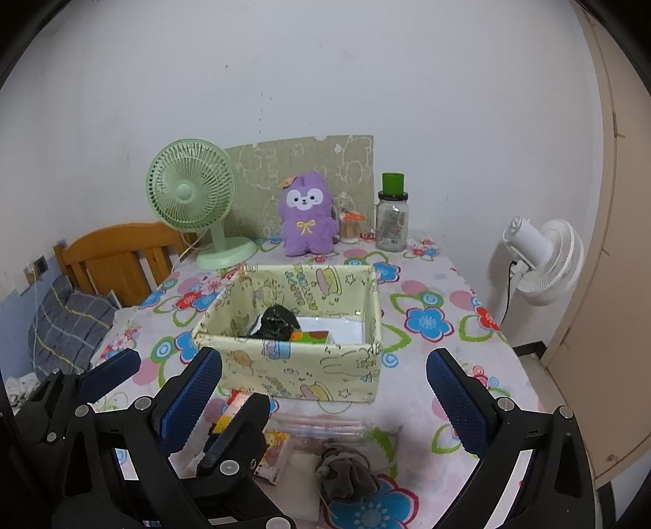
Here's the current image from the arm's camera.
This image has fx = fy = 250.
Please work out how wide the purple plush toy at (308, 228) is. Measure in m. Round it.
0.12
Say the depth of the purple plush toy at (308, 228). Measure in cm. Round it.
58
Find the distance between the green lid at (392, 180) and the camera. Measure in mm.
514
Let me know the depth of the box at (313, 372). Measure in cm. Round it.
23
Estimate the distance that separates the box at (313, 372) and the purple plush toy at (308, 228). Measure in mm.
403
